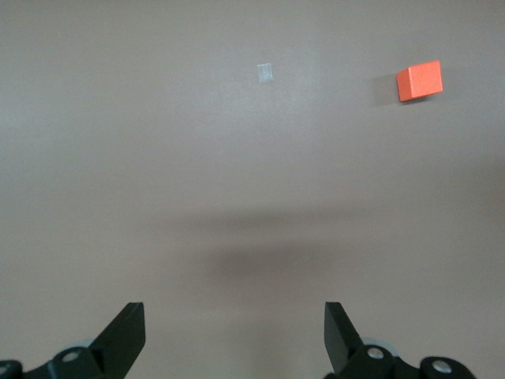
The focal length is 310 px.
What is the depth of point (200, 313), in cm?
61.0
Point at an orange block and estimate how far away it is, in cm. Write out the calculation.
Location: (420, 80)
Opposite edges: (416, 64), (423, 95)
Apparent size = √((423 - 416)² + (95 - 64)²) = 32 px
True size ≈ 5.0 cm
Depth = focal length × true size / apparent size = 310 × 5.0 / 32 = 48.4 cm
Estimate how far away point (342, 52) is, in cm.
52.7
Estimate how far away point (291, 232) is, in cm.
57.8
